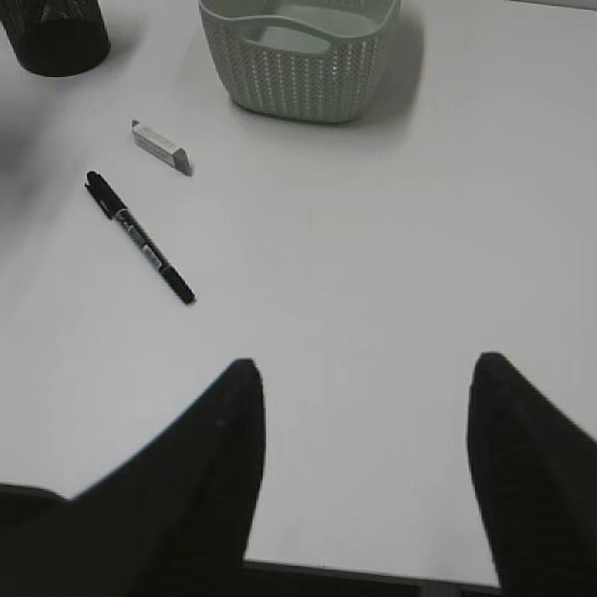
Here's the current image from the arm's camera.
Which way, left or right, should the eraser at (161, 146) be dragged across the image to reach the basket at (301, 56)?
Right

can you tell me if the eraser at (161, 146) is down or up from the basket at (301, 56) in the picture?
Down

